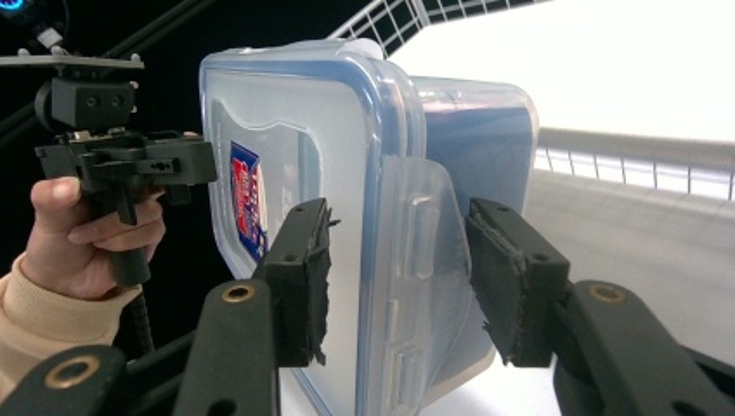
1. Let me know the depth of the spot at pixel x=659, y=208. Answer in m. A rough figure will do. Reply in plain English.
The spot at pixel x=659, y=208 has a depth from the camera of 0.33 m.
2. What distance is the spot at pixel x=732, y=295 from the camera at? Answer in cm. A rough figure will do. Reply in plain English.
The estimated depth of the spot at pixel x=732, y=295 from the camera is 26 cm.
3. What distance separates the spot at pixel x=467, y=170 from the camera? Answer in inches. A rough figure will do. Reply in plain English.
The spot at pixel x=467, y=170 appears at a camera distance of 4 in.
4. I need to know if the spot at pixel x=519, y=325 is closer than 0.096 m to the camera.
Yes.
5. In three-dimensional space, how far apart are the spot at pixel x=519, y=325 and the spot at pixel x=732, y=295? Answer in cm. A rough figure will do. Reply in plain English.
The vector from the spot at pixel x=519, y=325 to the spot at pixel x=732, y=295 has a length of 30 cm.
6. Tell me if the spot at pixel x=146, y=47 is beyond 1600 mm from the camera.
No.
